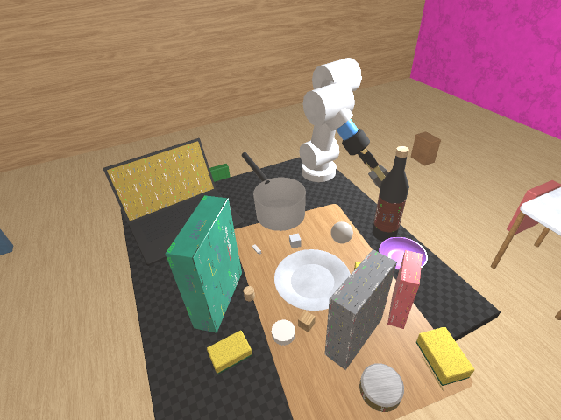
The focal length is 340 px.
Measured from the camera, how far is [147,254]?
1014 mm

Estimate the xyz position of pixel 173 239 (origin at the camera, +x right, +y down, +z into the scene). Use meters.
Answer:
(-0.339, 0.093, 1.059)

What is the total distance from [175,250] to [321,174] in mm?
733

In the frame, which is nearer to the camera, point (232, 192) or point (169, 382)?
point (169, 382)

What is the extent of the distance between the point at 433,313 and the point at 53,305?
2.006 m

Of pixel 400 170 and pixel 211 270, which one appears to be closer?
pixel 211 270

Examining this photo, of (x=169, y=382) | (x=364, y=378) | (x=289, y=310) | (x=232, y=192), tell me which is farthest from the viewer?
(x=232, y=192)

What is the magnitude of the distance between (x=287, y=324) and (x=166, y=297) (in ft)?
1.128

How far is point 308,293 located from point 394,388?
29.9cm

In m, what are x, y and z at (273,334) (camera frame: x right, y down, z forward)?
(-0.017, 0.293, 0.787)

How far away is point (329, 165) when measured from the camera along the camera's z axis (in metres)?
1.306

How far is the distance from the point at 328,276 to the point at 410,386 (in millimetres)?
326

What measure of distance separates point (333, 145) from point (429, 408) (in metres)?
1.178

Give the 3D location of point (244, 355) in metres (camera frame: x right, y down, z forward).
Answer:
(-0.081, 0.327, 0.750)

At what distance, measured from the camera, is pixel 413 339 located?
30.77 inches

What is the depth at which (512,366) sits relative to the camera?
1.539 metres

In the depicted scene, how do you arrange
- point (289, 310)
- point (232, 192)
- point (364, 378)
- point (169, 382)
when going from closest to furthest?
point (364, 378) < point (169, 382) < point (289, 310) < point (232, 192)

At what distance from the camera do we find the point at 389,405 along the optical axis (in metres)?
0.647

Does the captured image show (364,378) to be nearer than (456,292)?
Yes

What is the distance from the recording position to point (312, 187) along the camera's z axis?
1259 mm

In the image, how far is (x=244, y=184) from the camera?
129.6 cm

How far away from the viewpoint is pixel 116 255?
2.183 metres

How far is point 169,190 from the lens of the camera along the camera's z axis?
1167 millimetres
